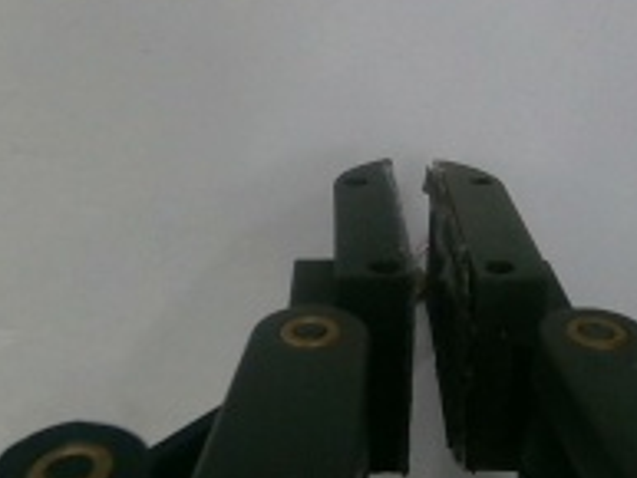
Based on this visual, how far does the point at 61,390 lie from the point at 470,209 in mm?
68

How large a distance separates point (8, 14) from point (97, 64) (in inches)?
0.70

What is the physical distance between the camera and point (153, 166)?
0.385ft

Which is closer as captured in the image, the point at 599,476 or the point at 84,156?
the point at 599,476

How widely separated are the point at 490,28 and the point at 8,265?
0.287ft

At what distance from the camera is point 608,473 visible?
5.9 cm

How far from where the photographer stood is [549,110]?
117 mm

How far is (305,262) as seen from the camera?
9.3 cm

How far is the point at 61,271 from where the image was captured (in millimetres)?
115

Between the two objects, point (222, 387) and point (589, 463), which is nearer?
point (589, 463)

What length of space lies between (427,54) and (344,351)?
0.07m

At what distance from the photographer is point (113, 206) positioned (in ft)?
0.38

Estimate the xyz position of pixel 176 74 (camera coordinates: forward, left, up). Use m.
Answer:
(0.120, 0.023, 0.027)

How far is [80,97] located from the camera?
120 mm

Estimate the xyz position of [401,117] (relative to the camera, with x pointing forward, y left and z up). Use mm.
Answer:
(118, -14, 20)

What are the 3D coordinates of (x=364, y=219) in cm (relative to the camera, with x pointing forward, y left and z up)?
(9.0, -0.6, 0.2)

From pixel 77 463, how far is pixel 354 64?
3.12 inches

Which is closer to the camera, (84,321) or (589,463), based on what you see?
(589,463)

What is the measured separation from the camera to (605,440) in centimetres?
6.0

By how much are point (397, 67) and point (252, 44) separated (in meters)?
0.03

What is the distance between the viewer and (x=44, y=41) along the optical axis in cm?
12.2
